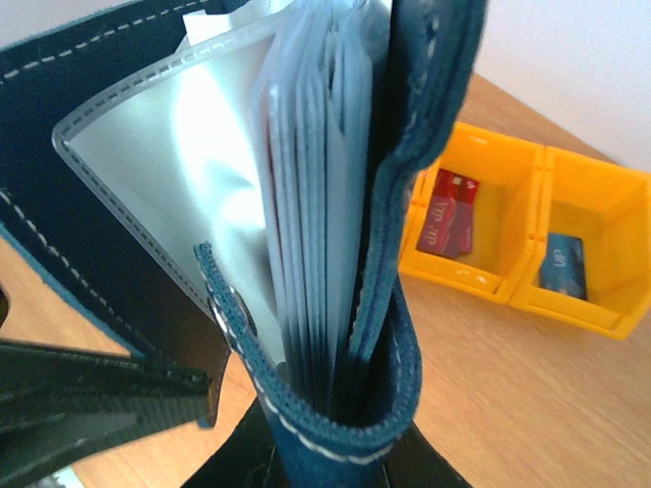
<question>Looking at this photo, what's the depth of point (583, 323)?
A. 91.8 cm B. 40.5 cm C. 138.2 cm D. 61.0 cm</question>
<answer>B</answer>
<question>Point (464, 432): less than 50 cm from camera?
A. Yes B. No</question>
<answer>A</answer>
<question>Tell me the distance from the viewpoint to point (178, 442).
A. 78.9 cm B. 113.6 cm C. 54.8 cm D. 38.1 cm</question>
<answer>D</answer>
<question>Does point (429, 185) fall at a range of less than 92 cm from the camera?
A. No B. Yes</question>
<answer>B</answer>
